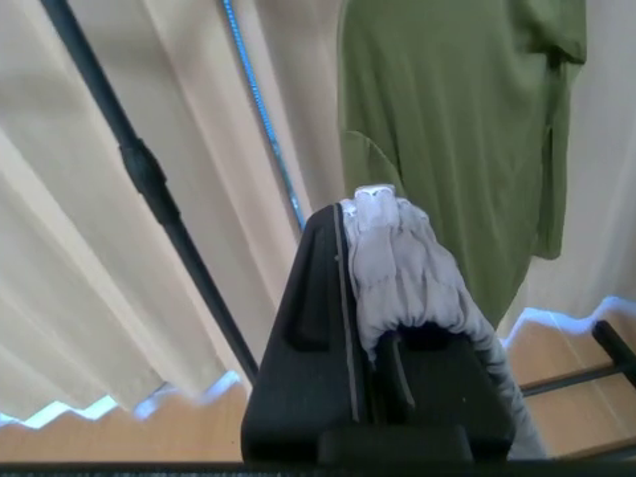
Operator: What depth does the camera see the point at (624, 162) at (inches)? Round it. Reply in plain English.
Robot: In this image, the depth of the point at (624, 162) is roughly 31 inches.
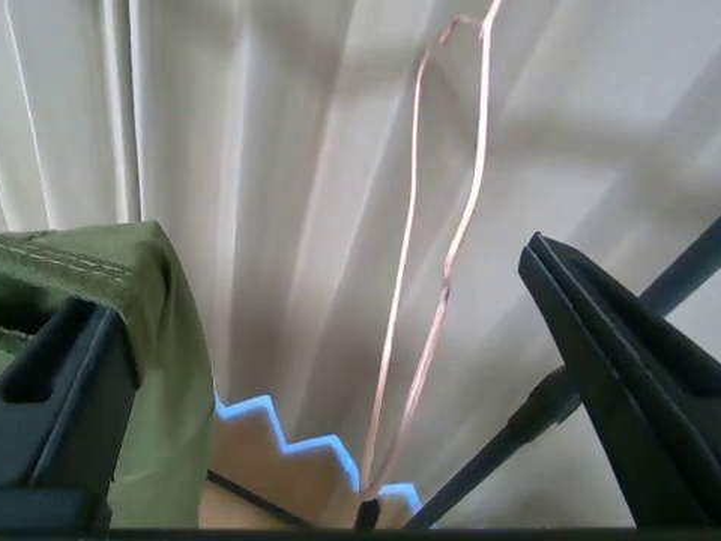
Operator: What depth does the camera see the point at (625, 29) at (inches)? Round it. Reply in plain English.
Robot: In this image, the depth of the point at (625, 29) is roughly 20 inches.
